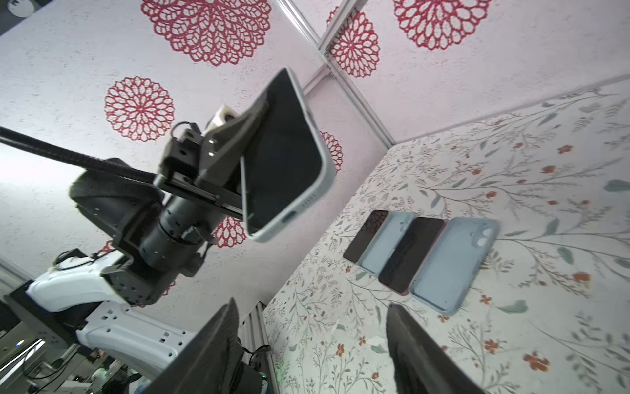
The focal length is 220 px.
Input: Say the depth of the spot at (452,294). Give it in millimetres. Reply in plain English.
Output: The estimated depth of the spot at (452,294) from the camera is 302mm.
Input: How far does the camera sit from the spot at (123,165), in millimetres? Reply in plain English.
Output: The spot at (123,165) has a depth from the camera of 202mm.
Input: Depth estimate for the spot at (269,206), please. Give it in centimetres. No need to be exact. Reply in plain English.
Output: The spot at (269,206) sits 14cm from the camera.
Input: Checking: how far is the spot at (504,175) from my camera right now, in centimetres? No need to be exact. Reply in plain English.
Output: The distance between the lens and the spot at (504,175) is 38cm.
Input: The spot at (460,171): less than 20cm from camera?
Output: No.
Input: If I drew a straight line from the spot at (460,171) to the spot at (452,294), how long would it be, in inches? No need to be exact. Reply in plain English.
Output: A straight line from the spot at (460,171) to the spot at (452,294) would be 10in long.
